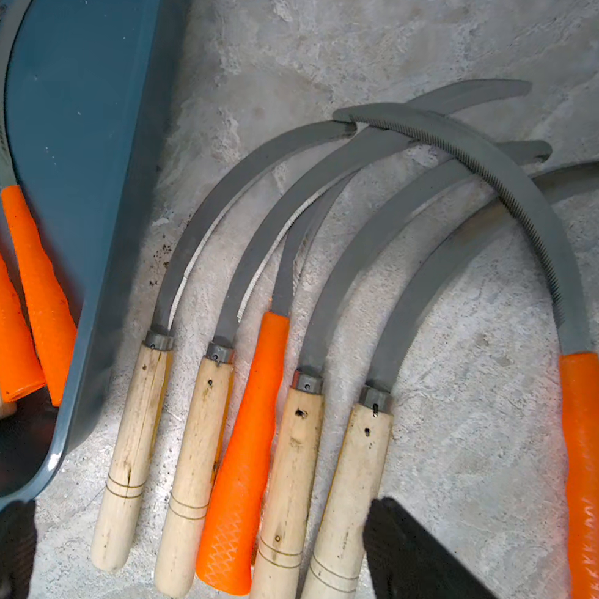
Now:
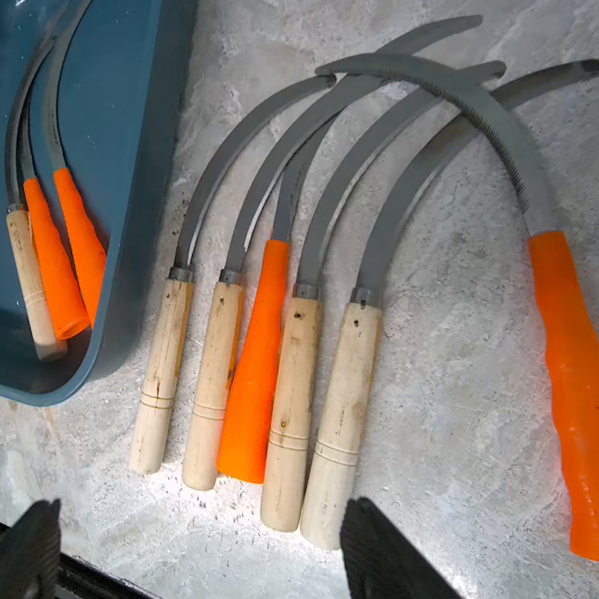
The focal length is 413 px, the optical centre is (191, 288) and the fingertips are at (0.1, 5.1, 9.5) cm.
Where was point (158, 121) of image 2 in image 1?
[142, 147]
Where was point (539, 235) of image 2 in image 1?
[573, 356]
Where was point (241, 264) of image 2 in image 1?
[233, 337]
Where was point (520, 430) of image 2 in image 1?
[527, 557]
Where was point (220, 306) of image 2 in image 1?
[208, 389]
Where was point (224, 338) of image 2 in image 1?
[211, 426]
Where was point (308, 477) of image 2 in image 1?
[301, 598]
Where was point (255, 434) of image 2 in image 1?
[241, 540]
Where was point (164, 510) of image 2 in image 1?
out of view
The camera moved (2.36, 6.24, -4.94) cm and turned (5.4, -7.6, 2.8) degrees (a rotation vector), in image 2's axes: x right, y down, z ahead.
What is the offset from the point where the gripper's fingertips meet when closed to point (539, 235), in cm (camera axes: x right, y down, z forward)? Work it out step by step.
Same point in image 1: (573, 356)
Lens distortion: small
Without the rotation = (573, 356) rotated by (-5.4, 7.6, -2.8) degrees = (704, 387)
Parallax in x = 704 − 539 = 165 px
Pixels from centre = 704 − 191 = 513 px
Depth = (focal length × move right − pixels from centre × move ahead) / parallax = (413 × 2.36 − 513 × (-4.94)) / 165 = (974.68 − (-2534.22)) / 165 = 3508.9 / 165 = 21.3 cm
Right of the camera ≈ 17.9 cm
Down from the camera ≈ -2.5 cm
Offset = (right, down, depth) − fingertips = (17.9, -2.5, 21.3) − (0.1, 5.1, 9.5) = (17.8, -7.6, 11.8) cm
Between the fingers? no
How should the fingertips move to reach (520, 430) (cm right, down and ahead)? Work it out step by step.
Same point in image 1: (527, 557)
Lens distortion: small
Without the rotation = (527, 557) rotated by (-5.4, 7.6, -2.8) degrees = (679, 638)
Parallax in y = 638 − 430 = 208 px
Pixels from centre = 638 − 288 = 350 px
Depth = (focal length × move down − pixels from centre × move ahead) / parallax = (413 × 6.24 − 350 × (-4.94)) / 208 = (2577.12 − (-1729)) / 208 = 4306.12 / 208 = 20.7 cm
Right of the camera ≈ 16.5 cm
Down from the camera ≈ 6.7 cm
Offset = (right, down, depth) − fingertips = (16.5, 6.7, 20.7) − (0.1, 5.1, 9.5) = (16.4, 1.6, 11.2) cm
Between the fingers? no
